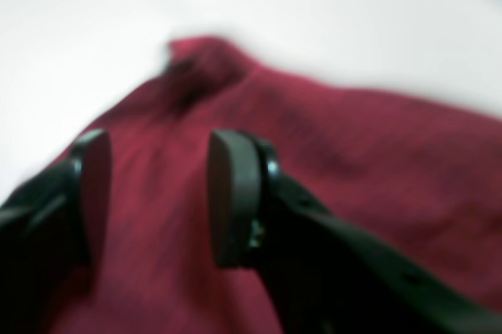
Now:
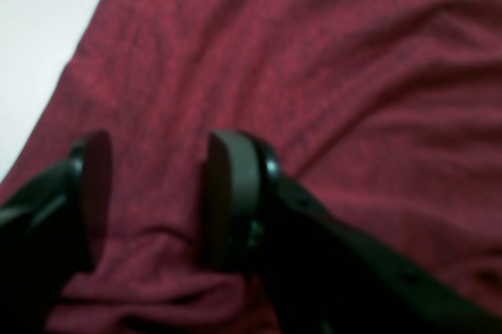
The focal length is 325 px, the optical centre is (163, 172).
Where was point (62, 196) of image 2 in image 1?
on the gripper
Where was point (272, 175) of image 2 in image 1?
on the gripper
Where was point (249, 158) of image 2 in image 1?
on the gripper
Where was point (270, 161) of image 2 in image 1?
on the gripper
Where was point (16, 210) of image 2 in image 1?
on the gripper
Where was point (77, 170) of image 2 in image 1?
on the gripper
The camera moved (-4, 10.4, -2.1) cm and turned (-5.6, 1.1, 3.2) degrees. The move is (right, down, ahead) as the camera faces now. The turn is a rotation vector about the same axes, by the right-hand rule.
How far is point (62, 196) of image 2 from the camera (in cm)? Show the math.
In image 1: it moves with the camera, so can't triangulate
Depth by eye ≈ 8.5 cm
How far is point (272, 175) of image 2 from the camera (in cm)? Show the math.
In image 1: it moves with the camera, so can't triangulate
Depth by eye ≈ 8.8 cm
